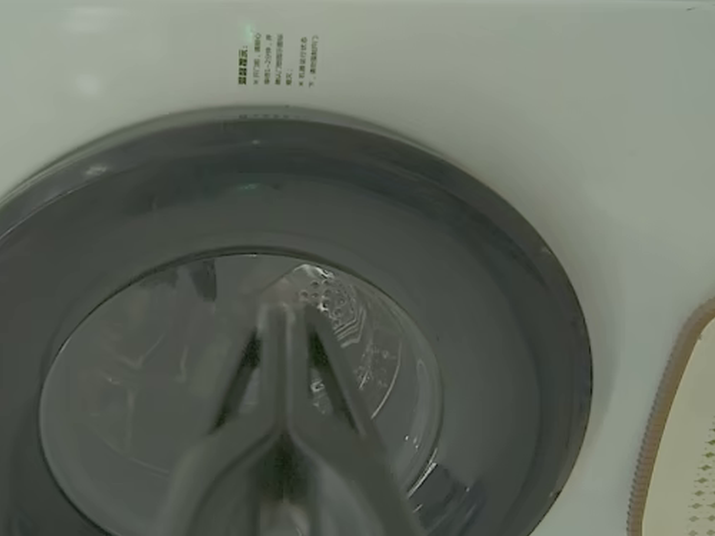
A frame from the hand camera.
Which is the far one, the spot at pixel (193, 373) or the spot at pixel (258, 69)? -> The spot at pixel (193, 373).
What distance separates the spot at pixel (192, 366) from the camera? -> About 51 cm.
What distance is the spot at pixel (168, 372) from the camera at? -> About 51 cm.
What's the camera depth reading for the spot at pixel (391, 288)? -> About 49 cm.
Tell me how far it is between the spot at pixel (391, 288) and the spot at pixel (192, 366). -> About 16 cm.
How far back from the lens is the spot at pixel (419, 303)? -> About 50 cm.
